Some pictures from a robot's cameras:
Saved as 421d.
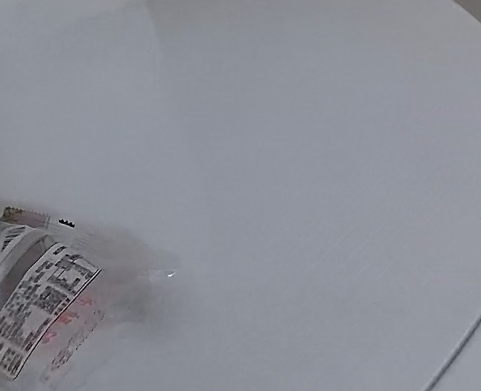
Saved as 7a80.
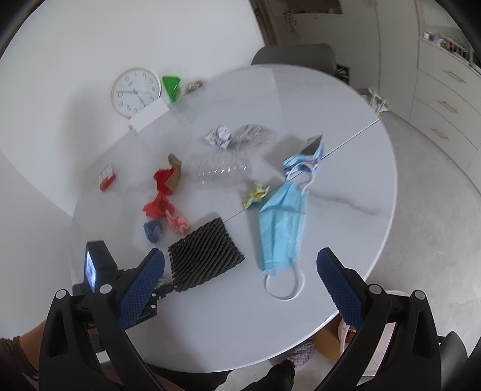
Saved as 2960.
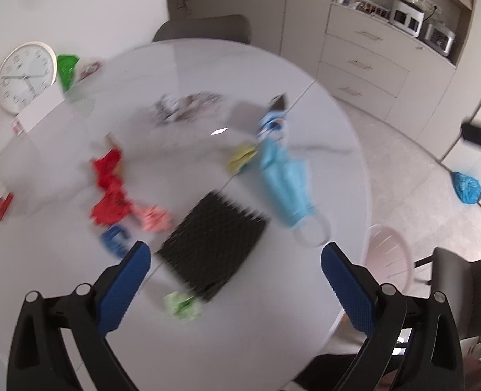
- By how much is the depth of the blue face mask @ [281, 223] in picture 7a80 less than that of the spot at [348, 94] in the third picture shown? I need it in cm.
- 138.1 cm
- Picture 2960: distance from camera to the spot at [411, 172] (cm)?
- 135.5 cm
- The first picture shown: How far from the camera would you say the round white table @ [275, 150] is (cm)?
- 23.8 cm
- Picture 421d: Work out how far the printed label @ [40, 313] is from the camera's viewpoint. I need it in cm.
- 14.8 cm
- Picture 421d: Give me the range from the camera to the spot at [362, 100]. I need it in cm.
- 25.8 cm
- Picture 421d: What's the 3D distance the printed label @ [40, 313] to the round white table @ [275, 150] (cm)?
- 14.7 cm
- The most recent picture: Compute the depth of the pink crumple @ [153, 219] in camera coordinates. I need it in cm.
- 27.6 cm
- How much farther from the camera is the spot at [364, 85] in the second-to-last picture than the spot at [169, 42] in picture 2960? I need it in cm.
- 64.0 cm
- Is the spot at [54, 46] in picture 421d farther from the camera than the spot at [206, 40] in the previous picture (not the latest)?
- No
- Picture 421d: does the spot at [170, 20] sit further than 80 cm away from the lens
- No
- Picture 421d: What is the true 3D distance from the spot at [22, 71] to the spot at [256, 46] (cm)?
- 18.5 cm
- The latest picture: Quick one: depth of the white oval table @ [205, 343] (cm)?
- 21.0 cm
